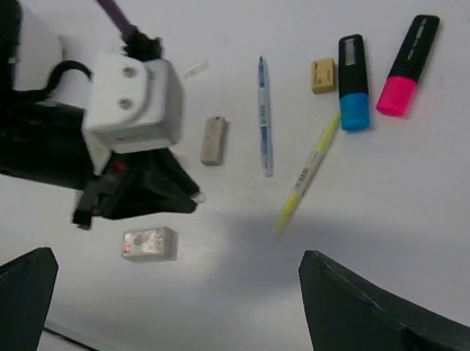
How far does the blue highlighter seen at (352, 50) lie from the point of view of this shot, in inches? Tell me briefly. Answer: Approximately 17.2 in.
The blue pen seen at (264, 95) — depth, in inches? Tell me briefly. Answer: Approximately 18.9 in.
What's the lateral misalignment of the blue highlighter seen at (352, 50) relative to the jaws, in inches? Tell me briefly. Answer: Around 6.4 in right.
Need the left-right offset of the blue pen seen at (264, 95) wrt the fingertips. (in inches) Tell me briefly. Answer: Roughly 3.2 in right for the blue pen seen at (264, 95).
